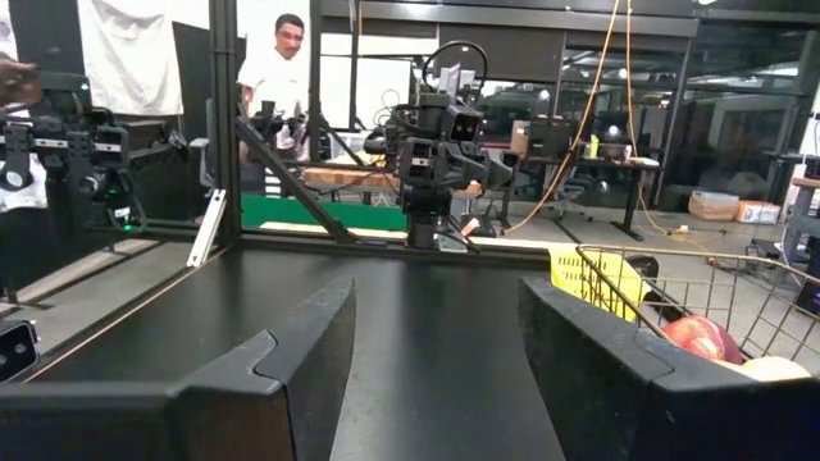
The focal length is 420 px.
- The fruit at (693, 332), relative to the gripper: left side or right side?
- From what I can see, right.
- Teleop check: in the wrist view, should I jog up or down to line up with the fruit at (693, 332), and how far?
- Around 18.5 cm down, I think.
